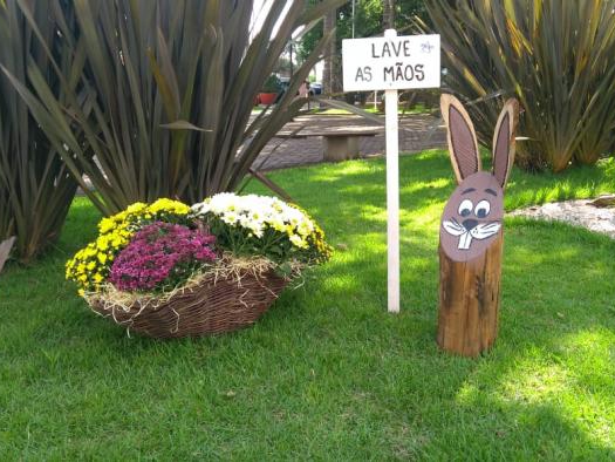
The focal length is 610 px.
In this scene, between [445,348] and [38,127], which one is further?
[38,127]

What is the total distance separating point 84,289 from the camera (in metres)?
2.76

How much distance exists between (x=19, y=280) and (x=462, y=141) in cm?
270

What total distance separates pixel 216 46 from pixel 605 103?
4735 mm

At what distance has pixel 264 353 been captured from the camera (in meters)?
2.71

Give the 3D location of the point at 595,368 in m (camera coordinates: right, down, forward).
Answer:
(1.22, 0.58, 2.53)

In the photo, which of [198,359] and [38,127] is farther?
[38,127]

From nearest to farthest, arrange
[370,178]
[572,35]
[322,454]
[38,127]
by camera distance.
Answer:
[322,454]
[38,127]
[572,35]
[370,178]

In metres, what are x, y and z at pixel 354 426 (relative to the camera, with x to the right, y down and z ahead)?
(0.17, 0.71, 2.21)

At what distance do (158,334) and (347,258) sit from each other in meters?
1.58

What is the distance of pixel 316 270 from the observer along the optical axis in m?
3.78

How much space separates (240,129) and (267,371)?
1453mm

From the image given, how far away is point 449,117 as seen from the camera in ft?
9.13

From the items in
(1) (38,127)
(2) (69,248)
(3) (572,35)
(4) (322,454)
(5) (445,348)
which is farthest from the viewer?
(3) (572,35)

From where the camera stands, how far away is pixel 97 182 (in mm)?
3402

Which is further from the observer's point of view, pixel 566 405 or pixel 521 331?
pixel 521 331

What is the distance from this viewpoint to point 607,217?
4870mm

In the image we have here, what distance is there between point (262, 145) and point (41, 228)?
4.99ft

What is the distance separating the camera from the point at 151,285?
2.54 metres

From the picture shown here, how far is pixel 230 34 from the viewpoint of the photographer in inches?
125

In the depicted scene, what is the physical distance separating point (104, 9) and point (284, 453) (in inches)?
89.0

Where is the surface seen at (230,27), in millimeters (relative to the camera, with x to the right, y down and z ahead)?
(-399, -1051, 3154)

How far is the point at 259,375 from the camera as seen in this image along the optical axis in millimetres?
2550
